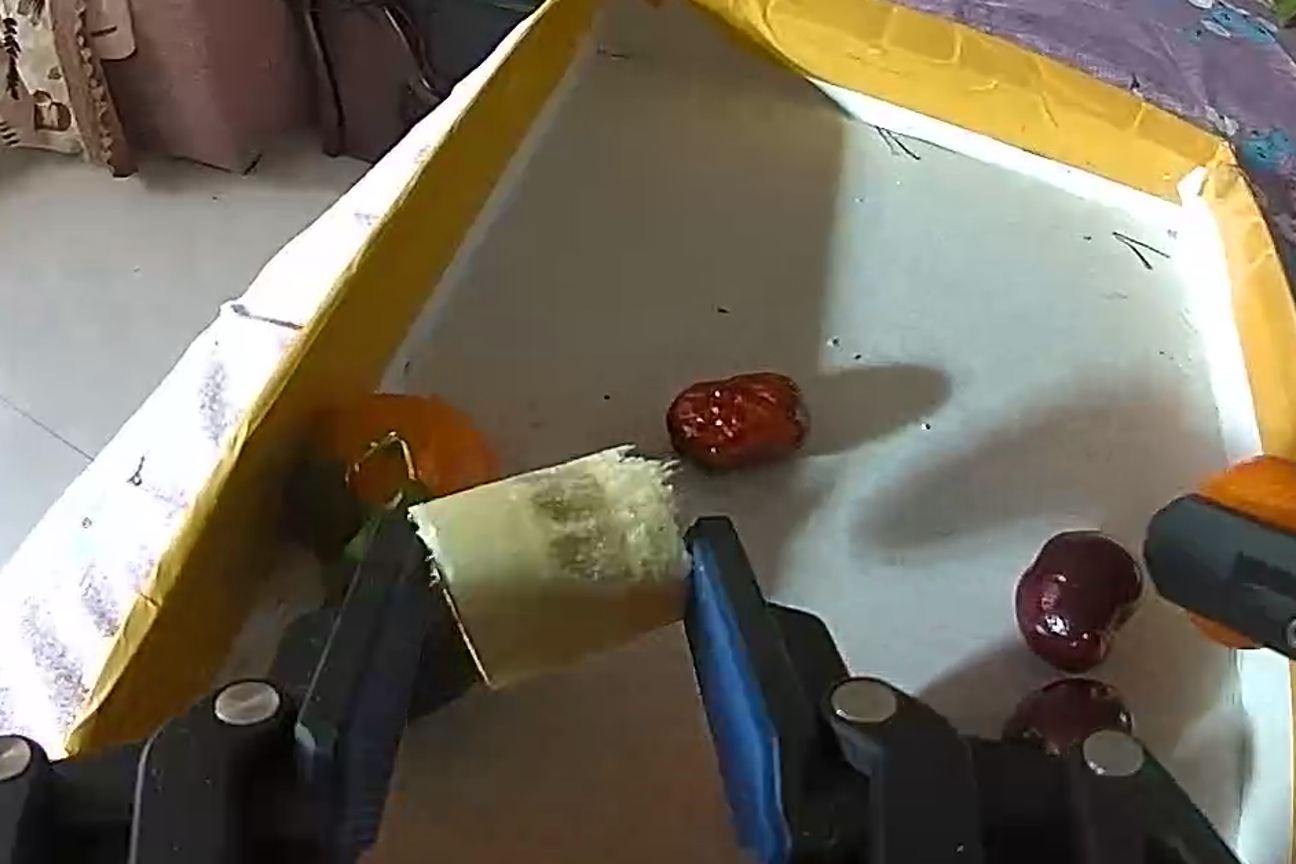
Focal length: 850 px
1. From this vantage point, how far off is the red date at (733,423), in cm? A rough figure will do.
The red date at (733,423) is at a depth of 17 cm.
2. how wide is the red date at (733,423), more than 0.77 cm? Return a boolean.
true
